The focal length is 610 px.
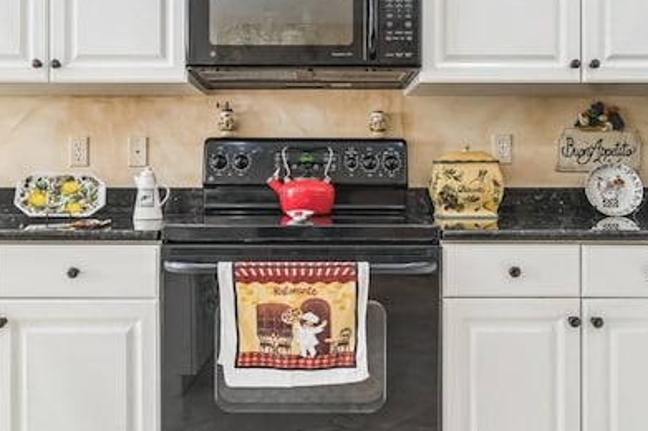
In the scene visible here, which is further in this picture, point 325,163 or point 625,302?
point 325,163

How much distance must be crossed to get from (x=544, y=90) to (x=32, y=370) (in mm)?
1823

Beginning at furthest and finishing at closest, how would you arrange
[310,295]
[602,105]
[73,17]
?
[602,105]
[73,17]
[310,295]

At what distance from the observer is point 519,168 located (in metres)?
2.27

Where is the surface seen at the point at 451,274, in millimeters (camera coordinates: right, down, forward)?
(347, 158, 1685)

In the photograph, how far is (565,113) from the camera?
2.27 m

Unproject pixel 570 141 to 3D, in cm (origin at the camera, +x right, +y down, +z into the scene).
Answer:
(91, -27, 227)

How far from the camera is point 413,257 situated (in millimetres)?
1647

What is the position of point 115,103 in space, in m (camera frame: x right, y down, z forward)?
(-0.77, -0.42, 2.24)

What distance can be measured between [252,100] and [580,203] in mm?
1260

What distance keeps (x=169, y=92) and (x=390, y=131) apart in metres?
0.81

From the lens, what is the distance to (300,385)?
5.31 feet

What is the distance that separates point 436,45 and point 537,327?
0.88m

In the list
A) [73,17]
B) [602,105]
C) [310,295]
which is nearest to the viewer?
[310,295]

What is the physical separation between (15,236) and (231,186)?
2.40ft

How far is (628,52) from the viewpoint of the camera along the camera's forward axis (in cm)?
190

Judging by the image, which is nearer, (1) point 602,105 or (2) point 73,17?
(2) point 73,17

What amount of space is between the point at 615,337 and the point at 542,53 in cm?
86

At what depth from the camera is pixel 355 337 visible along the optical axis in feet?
5.28

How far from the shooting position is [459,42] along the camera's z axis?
189 centimetres

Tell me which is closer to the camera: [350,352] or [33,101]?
[350,352]

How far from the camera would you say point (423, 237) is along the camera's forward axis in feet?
5.45

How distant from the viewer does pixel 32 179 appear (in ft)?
7.14
